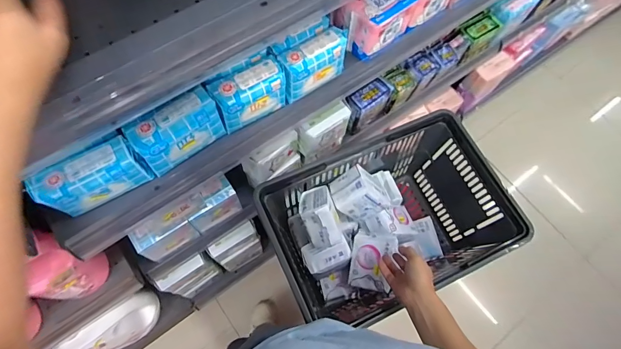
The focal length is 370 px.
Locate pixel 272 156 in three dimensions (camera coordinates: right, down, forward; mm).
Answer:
(-78, -37, 760)

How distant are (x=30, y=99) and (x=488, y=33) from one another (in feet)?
3.487

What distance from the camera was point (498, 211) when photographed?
749 mm

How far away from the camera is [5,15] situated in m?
0.269

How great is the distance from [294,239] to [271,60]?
1.444 feet

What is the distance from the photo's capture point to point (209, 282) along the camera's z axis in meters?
1.125

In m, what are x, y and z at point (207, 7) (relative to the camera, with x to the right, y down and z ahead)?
(-0.111, -0.180, 0.401)

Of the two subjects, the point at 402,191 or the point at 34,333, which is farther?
the point at 402,191

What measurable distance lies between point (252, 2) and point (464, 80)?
43.73 inches

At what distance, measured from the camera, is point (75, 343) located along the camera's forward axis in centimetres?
89.1

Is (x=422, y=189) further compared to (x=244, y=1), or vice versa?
(x=422, y=189)

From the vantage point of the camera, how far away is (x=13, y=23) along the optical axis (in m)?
0.273

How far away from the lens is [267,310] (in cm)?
125.0

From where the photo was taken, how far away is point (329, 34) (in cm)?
58.0

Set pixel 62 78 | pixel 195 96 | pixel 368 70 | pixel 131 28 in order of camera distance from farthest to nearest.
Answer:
pixel 368 70 > pixel 195 96 > pixel 131 28 > pixel 62 78

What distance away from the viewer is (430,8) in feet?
2.172

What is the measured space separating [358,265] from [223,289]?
24.44 inches

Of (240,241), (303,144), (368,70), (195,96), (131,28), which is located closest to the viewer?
(131,28)

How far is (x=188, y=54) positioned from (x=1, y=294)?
26.1 cm

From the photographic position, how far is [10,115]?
0.914ft

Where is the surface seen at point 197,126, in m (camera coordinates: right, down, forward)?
(-0.163, -0.069, 0.532)

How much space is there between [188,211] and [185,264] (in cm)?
24.9

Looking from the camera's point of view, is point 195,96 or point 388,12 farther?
point 388,12
